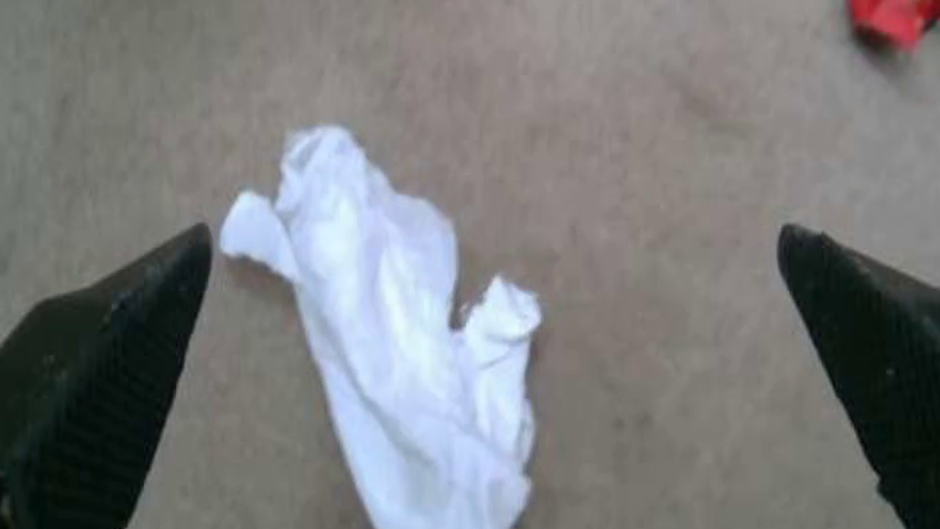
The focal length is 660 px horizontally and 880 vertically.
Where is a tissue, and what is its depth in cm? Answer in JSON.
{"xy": [408, 376], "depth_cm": 22.6}
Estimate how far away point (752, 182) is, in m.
0.28
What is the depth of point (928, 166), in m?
0.30
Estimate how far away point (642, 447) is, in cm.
23.5
